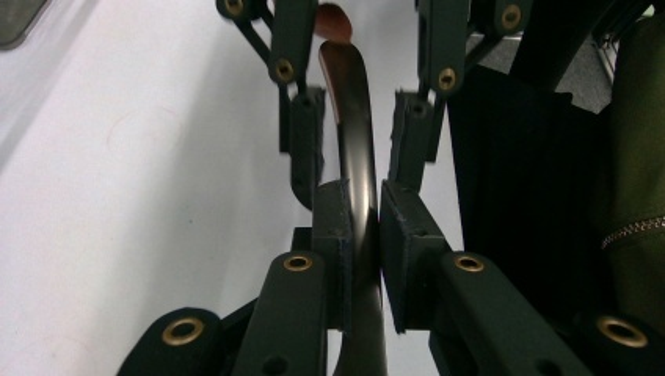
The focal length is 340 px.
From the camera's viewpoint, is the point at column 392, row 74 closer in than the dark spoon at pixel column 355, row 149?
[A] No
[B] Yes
[A] No
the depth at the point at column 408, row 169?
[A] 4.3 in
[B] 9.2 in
[A] 4.3 in
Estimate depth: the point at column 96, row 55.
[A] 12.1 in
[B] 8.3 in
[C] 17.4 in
[B] 8.3 in
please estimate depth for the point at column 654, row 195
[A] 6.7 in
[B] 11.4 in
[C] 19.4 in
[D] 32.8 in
[A] 6.7 in
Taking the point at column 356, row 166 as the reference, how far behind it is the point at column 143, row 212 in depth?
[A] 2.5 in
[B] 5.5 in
[A] 2.5 in
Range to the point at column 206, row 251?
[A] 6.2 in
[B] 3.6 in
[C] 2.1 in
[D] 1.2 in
[A] 6.2 in
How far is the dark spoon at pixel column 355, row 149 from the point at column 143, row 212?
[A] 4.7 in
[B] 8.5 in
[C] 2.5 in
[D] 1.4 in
[A] 4.7 in
